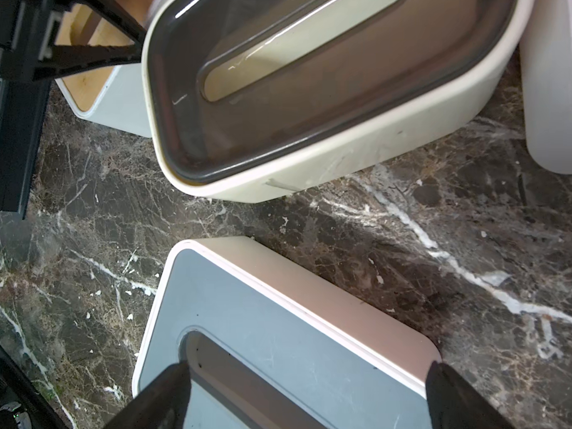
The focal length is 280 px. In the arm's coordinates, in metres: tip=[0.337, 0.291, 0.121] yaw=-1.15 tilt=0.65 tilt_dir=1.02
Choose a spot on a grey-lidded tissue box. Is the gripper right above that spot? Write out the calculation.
Grey-lidded tissue box: at (256, 288)
Spot straight below the gripper: (345, 331)
Offset right in the image: about -0.050 m
Offset up in the image: about 0.017 m
Image right, in the arm's axes = (cos(yaw), sin(yaw)) = (cos(-1.15), sin(-1.15)) = (0.408, -0.913)
Image up, in the arm's axes = (-sin(yaw), cos(yaw)) = (0.913, 0.408)
Move = offset right * image right + offset up * image up = -0.050 * (0.408, -0.913) + 0.017 * (0.913, 0.408) = (-0.005, 0.053) m
Goal = tip + move = (0.337, 0.291) + (-0.005, 0.053) = (0.332, 0.344) m
Length of the move = sqrt((-0.005)^2 + 0.053^2) = 0.053 m
Lined up (within 0.02 m)? 0.053 >= 0.02, so no
